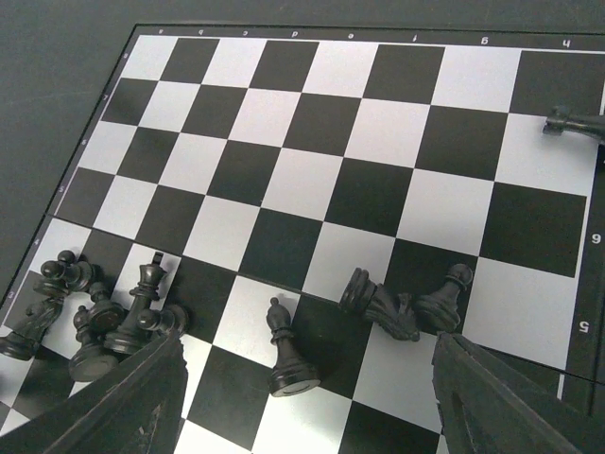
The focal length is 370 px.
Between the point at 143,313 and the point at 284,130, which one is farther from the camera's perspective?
the point at 284,130

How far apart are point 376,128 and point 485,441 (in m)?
0.128

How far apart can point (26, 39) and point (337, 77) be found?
0.951 feet

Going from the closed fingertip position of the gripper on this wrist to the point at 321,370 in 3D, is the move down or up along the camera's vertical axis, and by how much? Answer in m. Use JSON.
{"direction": "down", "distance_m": 0.022}

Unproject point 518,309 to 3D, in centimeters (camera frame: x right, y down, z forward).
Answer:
(7.8, 2.9, 13.0)

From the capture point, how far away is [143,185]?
19.9 centimetres

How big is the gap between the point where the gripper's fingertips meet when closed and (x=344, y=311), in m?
0.054

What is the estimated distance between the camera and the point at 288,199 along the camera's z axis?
0.170 metres

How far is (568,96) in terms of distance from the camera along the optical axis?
147 mm

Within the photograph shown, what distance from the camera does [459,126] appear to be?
0.157m

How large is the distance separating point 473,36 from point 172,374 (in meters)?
0.183

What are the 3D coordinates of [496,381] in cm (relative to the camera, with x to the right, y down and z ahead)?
(3.6, 2.8, 6.6)

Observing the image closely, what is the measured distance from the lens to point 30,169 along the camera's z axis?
255 mm

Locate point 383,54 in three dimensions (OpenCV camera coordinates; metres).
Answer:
(0.041, -0.084, 0.179)

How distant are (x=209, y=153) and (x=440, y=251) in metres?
0.122

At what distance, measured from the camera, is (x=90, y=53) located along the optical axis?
0.901ft

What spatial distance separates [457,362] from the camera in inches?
3.18

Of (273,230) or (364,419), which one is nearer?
(364,419)

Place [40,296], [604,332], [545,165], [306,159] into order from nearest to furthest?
[604,332] → [545,165] → [306,159] → [40,296]

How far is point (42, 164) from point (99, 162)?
0.072 metres

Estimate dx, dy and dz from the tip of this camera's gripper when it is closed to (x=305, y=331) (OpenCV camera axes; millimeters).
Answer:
(0, 8, 54)

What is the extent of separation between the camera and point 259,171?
17.9 cm

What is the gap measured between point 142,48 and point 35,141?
0.107 m

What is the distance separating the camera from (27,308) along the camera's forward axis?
0.617 ft

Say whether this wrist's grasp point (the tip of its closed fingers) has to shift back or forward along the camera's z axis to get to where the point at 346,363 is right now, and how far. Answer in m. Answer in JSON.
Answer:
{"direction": "forward", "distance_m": 0.046}

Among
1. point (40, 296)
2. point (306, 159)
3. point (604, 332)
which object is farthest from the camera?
point (40, 296)
